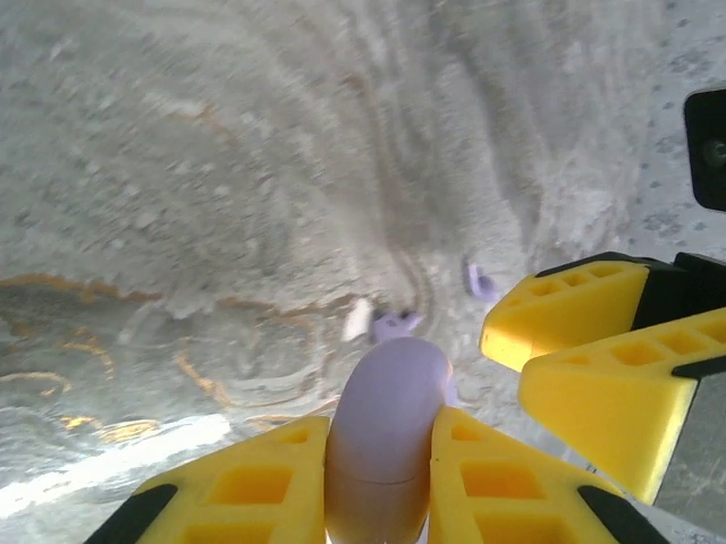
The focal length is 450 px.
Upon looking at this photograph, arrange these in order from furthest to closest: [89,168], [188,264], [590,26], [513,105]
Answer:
[590,26] > [513,105] > [188,264] > [89,168]

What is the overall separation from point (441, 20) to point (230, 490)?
201 millimetres

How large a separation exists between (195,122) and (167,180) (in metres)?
0.02

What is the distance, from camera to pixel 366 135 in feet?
0.56

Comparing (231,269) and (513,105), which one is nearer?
(231,269)

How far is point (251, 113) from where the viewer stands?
129 mm

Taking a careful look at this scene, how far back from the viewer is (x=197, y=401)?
5.15 inches

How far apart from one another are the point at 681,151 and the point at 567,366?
0.70 metres

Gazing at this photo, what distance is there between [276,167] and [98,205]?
2.10 inches

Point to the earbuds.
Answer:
(393,326)

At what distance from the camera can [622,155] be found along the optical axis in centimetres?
51.5

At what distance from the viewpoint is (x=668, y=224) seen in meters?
0.66

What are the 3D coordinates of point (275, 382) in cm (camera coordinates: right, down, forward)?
(-3.2, 3.8, 15.3)

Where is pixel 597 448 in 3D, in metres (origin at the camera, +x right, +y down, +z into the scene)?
(0.058, 0.045, 0.113)

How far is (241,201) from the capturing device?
0.432 feet

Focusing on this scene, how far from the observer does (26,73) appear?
8.8 cm

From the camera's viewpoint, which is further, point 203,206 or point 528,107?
point 528,107

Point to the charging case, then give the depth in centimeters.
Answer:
(386, 419), 8.0 centimeters

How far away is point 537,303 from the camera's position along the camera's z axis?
0.510 ft
